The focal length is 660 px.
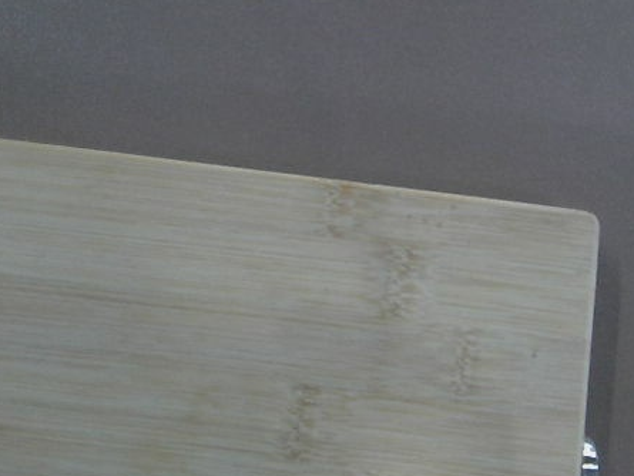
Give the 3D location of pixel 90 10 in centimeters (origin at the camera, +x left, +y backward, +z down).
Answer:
(6.7, -20.2, -6.7)

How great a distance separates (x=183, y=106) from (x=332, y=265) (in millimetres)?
67

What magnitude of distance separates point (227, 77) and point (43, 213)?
0.209ft

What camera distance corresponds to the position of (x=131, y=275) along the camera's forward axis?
0.175 meters

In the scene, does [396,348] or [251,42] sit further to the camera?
[251,42]

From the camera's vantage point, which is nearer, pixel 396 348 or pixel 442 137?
pixel 396 348

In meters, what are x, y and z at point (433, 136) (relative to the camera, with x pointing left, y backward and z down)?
(-0.034, -0.193, -0.030)

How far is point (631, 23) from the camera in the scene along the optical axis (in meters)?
0.196

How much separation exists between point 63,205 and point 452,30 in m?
0.121

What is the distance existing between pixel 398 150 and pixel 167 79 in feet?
0.232

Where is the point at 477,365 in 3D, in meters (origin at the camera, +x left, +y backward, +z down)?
(-0.041, -0.168, 0.033)

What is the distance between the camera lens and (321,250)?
174 millimetres

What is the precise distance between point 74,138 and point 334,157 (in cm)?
7.5

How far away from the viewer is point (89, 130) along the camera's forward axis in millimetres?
196

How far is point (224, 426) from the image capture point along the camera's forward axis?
169 millimetres

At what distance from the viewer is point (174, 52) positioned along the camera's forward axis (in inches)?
7.84

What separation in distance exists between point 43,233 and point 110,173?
2.3 cm

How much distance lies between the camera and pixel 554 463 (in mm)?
164

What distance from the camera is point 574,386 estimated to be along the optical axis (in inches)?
6.55

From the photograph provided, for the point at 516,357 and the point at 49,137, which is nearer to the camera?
the point at 516,357

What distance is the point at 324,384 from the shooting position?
0.556ft
